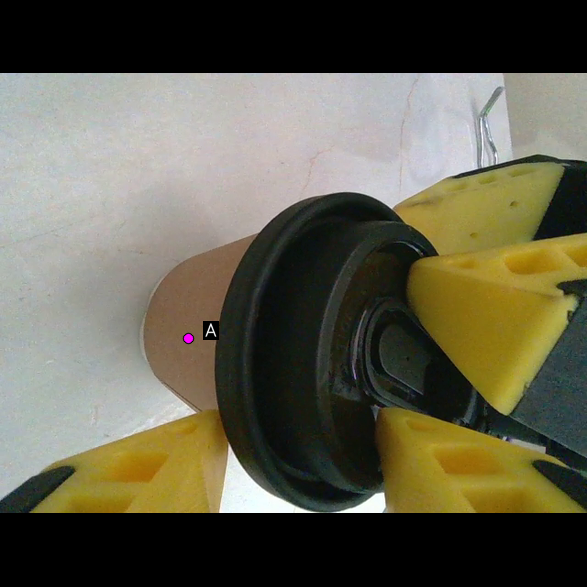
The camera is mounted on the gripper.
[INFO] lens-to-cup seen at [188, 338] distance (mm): 112
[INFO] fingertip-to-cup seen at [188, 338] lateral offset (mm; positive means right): -35
